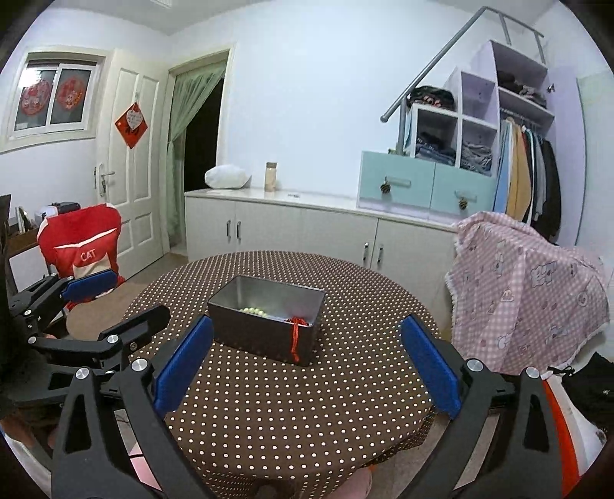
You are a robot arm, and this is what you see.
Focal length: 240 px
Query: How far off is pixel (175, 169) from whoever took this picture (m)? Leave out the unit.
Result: 2.207
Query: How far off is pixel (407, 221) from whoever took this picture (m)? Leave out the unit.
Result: 1.004
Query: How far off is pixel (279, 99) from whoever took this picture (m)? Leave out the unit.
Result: 1.422
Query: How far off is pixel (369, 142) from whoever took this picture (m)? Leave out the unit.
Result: 1.353
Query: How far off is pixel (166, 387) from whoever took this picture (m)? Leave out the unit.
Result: 0.061
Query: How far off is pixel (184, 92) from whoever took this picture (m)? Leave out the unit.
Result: 1.758
